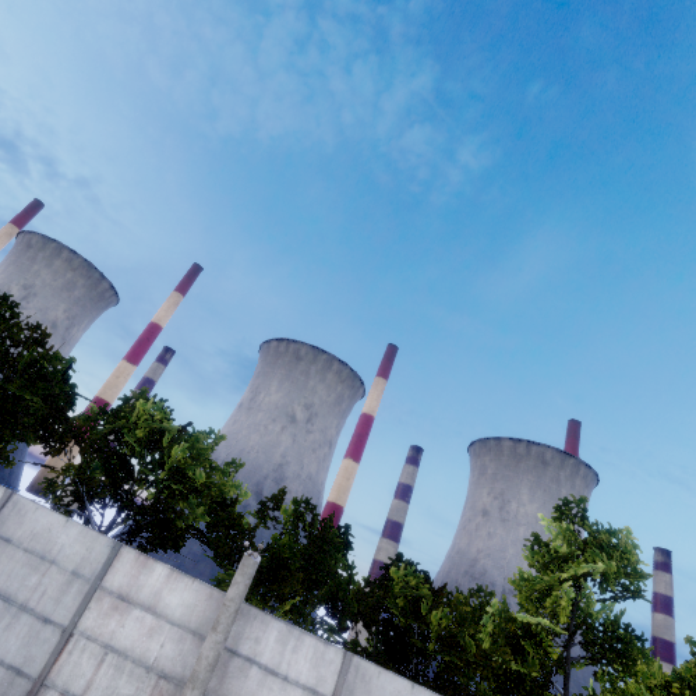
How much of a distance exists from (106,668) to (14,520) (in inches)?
157

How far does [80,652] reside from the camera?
956cm

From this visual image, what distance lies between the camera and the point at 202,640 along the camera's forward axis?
10.0 metres

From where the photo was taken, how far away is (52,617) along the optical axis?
973 centimetres

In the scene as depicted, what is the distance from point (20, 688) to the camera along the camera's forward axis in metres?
9.13

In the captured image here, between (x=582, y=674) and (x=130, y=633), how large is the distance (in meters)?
82.4

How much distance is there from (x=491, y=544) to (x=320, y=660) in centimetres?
7995

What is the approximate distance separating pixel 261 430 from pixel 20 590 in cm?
7060

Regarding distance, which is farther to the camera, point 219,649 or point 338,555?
point 338,555

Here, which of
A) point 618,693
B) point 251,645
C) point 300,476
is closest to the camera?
point 251,645

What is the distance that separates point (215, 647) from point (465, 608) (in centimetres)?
785

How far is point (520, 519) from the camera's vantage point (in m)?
82.2

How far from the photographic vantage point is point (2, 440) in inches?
643

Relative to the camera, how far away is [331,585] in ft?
47.2

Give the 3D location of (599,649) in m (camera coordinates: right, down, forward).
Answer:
(7.50, 9.09, 14.40)

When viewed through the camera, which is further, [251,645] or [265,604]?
[265,604]

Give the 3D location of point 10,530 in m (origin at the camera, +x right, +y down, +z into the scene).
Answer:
(-8.01, 4.32, 10.28)

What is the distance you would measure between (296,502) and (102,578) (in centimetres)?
623

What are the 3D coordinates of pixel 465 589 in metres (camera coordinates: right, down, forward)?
(19.07, 40.10, 77.48)

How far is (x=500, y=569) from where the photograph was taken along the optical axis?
77.5 meters

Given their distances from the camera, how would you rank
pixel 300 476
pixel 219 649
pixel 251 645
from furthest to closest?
pixel 300 476 > pixel 251 645 > pixel 219 649

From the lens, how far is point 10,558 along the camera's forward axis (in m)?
10.1
